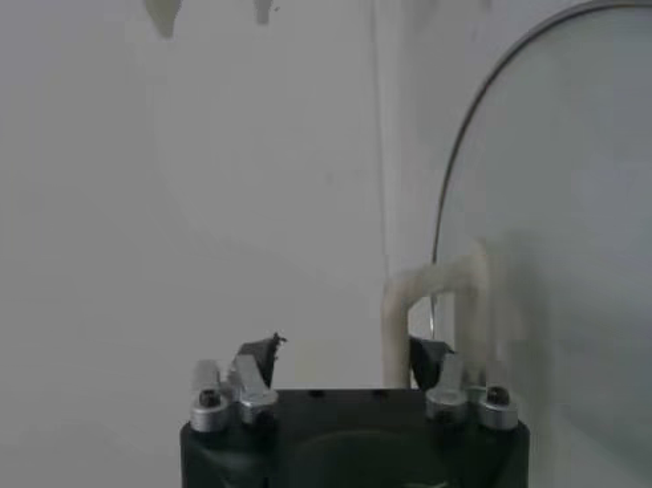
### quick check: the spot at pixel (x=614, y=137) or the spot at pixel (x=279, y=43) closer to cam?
The spot at pixel (x=614, y=137)

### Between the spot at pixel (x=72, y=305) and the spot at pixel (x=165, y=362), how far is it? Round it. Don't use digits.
Five inches

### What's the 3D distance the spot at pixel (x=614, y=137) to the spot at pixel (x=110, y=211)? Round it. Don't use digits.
Twenty-one inches

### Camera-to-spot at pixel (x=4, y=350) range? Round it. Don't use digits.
Twenty inches

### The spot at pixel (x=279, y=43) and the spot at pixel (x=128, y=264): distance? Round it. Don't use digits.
Fourteen inches

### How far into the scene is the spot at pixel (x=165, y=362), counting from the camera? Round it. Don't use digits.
Twenty-one inches

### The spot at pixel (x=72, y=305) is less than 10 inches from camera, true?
No

